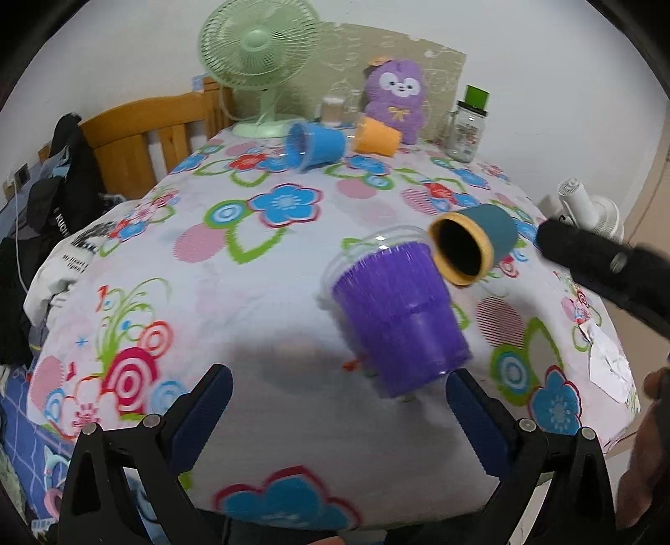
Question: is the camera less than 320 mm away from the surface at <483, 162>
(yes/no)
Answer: No.

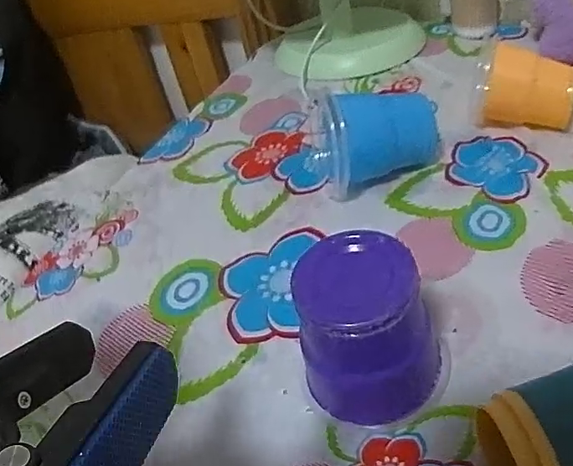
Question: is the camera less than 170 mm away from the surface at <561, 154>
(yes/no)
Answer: No.

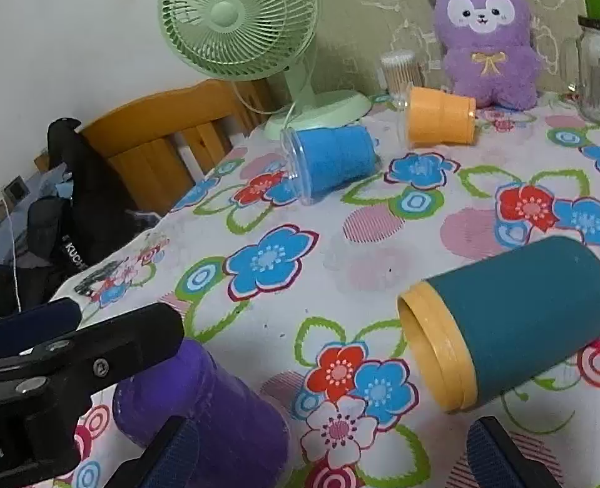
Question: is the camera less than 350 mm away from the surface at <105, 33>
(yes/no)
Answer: No.

